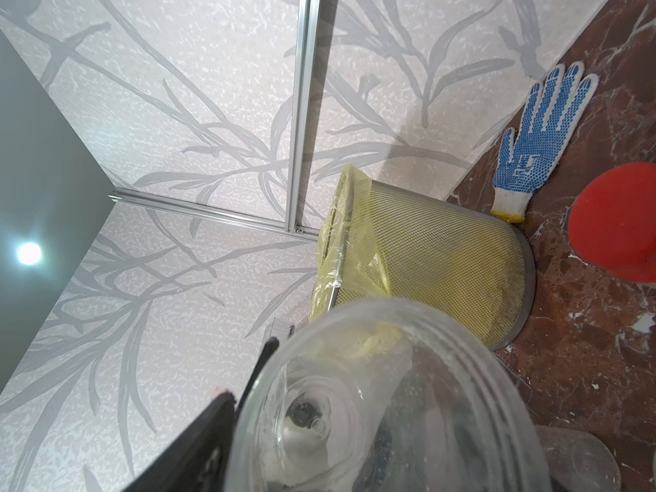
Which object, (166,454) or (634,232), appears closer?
(166,454)

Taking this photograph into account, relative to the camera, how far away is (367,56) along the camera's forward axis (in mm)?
481

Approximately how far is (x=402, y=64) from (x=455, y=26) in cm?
9.2

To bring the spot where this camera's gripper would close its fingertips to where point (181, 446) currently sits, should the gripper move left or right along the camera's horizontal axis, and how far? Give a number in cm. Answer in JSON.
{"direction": "left", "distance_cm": 4.2}

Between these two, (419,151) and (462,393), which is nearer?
(462,393)

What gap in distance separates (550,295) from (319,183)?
561 millimetres

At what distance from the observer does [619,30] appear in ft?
1.05

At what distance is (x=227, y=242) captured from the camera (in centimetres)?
89.6

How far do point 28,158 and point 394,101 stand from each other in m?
0.78

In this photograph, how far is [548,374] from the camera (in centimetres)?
33.3

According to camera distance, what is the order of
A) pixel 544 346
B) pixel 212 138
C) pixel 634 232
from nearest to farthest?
pixel 634 232 < pixel 544 346 < pixel 212 138

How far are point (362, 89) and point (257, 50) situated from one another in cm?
19.9

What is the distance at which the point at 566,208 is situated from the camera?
0.35 meters

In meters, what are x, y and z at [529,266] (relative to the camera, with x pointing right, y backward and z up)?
(0.286, -0.378, -0.027)

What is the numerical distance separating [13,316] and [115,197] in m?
0.37

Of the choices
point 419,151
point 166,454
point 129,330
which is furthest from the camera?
point 129,330

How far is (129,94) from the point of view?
61.2cm

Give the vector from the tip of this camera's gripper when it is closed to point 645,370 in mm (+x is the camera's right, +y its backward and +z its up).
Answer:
(288, -147, -56)

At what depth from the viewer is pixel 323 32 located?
461mm

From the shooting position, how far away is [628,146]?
11.37 inches

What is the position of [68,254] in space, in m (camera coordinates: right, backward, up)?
(-0.681, -0.757, -0.020)

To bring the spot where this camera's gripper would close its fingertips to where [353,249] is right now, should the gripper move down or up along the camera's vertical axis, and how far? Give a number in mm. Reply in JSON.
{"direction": "up", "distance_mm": 48}

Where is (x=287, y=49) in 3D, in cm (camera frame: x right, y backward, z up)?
(-7.0, -49.1, 32.2)

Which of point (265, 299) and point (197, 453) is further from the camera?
point (265, 299)

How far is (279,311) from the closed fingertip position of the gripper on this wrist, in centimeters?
76.3

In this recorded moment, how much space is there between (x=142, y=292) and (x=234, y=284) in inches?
9.50

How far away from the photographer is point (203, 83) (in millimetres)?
567
